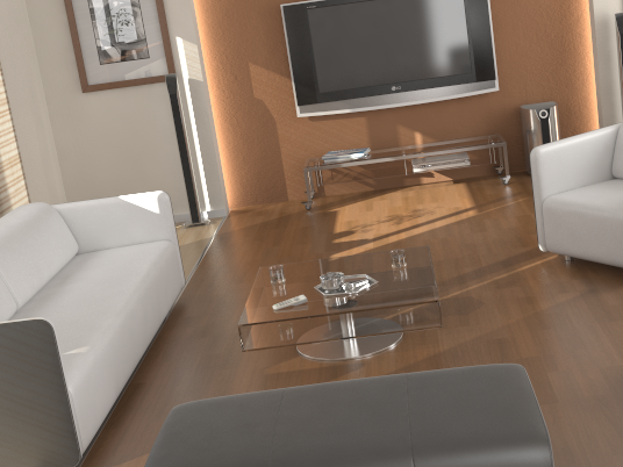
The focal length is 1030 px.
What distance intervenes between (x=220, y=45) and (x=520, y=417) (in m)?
5.48

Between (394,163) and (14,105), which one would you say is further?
(394,163)

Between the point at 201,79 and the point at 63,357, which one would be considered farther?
the point at 201,79

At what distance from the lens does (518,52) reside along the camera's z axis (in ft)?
26.1

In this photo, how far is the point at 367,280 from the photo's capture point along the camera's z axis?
490 cm

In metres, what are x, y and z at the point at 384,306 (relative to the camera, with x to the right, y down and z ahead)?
(0.32, 0.32, 4.54)

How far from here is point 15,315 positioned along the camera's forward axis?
16.5 feet

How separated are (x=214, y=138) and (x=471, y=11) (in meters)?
2.22

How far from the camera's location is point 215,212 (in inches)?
321

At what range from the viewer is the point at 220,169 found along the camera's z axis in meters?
8.17

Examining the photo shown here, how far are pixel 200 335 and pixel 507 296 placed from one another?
162cm

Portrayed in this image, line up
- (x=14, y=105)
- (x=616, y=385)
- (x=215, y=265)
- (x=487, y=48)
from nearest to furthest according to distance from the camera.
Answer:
(x=616, y=385) → (x=215, y=265) → (x=14, y=105) → (x=487, y=48)

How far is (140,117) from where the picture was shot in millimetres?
8023

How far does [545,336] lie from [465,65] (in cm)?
367

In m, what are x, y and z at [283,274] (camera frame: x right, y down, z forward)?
(-0.14, 0.20, 5.13)

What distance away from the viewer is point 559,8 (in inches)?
309

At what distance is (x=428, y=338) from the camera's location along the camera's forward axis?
4912 millimetres

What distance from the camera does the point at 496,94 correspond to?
8053mm

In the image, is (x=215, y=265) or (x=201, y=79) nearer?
(x=215, y=265)

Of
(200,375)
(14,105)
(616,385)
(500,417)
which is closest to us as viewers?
(500,417)

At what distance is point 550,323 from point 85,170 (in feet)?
14.7

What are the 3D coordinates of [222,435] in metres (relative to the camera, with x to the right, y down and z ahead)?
(-0.29, 0.66, 3.39)

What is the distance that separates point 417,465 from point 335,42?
5298mm
